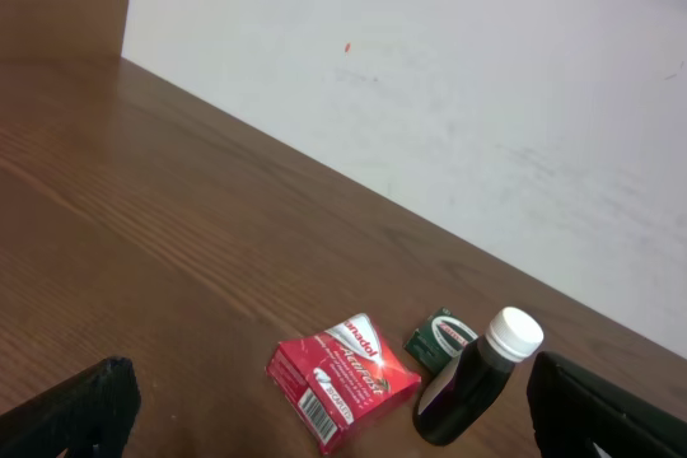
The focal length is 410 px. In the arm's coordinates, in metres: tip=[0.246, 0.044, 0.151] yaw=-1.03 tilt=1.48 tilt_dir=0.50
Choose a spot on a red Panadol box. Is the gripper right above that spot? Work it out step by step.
Red Panadol box: at (336, 369)
Going straight down, the gripper lands: below the picture
Gap right in the picture ≈ 0.065 m
Gap up in the picture ≈ 0.118 m
Picture right, in the arm's axes = (cos(yaw), sin(yaw)) = (cos(-1.03), sin(-1.03)) = (0.515, -0.857)
Picture up, in the arm's axes = (-sin(yaw), cos(yaw)) = (0.857, 0.515)
Move = gap right · picture right + gap up · picture up = 0.065 · (0.515, -0.857) + 0.118 · (0.857, 0.515) = (0.135, 0.005) m
Target = tip + move = (0.246, 0.044) + (0.135, 0.005) = (0.381, 0.049) m
Distance to move = √(0.135² + 0.005²) = 0.135 m
Lined up (within 0.02 m)? 0.135 ≥ 0.02, so no
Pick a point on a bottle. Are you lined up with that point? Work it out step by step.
Bottle: at (466, 387)
Going straight down, the gripper lands: below the picture
Gap right in the picture ≈ 0.149 m
Gap up in the picture ≈ 0.114 m
Picture right, in the arm's axes = (cos(yaw), sin(yaw)) = (cos(-1.03), sin(-1.03)) = (0.515, -0.857)
Picture up, in the arm's axes = (-sin(yaw), cos(yaw)) = (0.857, 0.515)
Move = gap right · picture right + gap up · picture up = 0.149 · (0.515, -0.857) + 0.114 · (0.857, 0.515) = (0.174, -0.069) m
Target = tip + move = (0.246, 0.044) + (0.174, -0.069) = (0.420, -0.025) m
Distance to move = √(0.174² + (-0.069)²) = 0.187 m
Lined up (within 0.02 m)? 0.187 ≥ 0.02, so no
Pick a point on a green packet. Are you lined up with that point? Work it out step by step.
Green packet: at (443, 336)
Going straight down, the gripper lands: below the picture
Gap right in the picture ≈ 0.173 m
Gap up in the picture ≈ 0.195 m
Picture right, in the arm's axes = (cos(yaw), sin(yaw)) = (cos(-1.03), sin(-1.03)) = (0.515, -0.857)
Picture up, in the arm's axes = (-sin(yaw), cos(yaw)) = (0.857, 0.515)
Move = gap right · picture right + gap up · picture up = 0.173 · (0.515, -0.857) + 0.195 · (0.857, 0.515) = (0.256, -0.048) m
Target = tip + move = (0.246, 0.044) + (0.256, -0.048) = (0.502, -0.004) m
Distance to move = √(0.256² + (-0.048)²) = 0.260 m
Lined up (within 0.02 m)? 0.260 ≥ 0.02, so no
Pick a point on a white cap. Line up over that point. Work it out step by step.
White cap: at (514, 335)
Going straight down, the gripper lands: below the picture
Gap right in the picture ≈ 0.155 m
Gap up in the picture ≈ 0.119 m
Picture right, in the arm's axes = (cos(yaw), sin(yaw)) = (cos(-1.03), sin(-1.03)) = (0.515, -0.857)
Picture up, in the arm's axes = (-sin(yaw), cos(yaw)) = (0.857, 0.515)
Move = gap right · picture right + gap up · picture up = 0.155 · (0.515, -0.857) + 0.119 · (0.857, 0.515) = (0.182, -0.072) m
Target = tip + move = (0.246, 0.044) + (0.182, -0.072) = (0.428, -0.028) m
Distance to move = √(0.182² + (-0.072)²) = 0.196 m
Lined up to begin with (within 0.02 m)? 0.196 ≥ 0.02, so no
